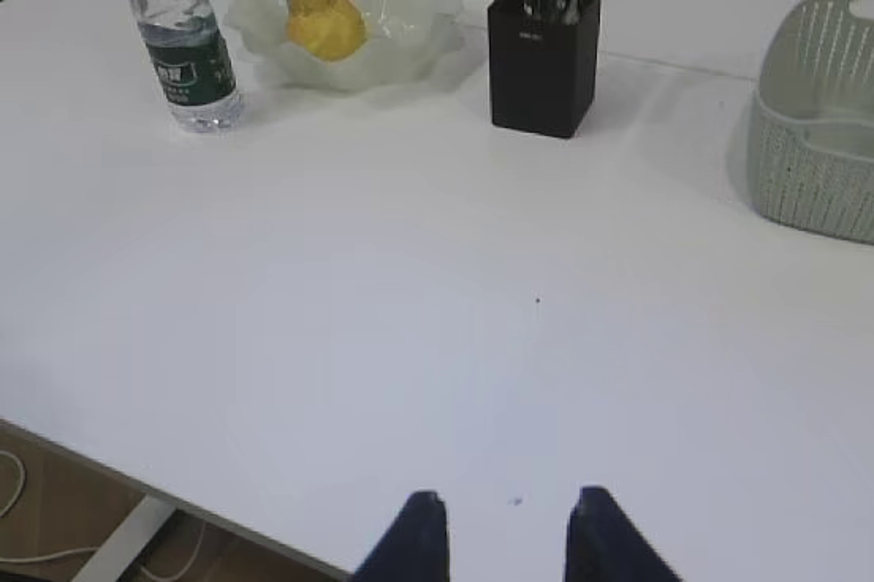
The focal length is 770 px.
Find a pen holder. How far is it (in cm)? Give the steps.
Position in the image: (543, 62)
Opposite edges: (491, 69), (596, 69)
Span in the image = 596 − 491 = 105 px
Real span ≈ 9.0 cm
Distance from the camera = focal length × real span ÷ span in the image = 770 × 9.0 ÷ 105 = 66.0 cm
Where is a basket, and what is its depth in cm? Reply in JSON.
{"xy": [828, 141], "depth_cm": 50.4}
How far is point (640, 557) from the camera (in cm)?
9.4
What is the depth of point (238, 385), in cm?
48.8
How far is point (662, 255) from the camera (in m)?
0.558
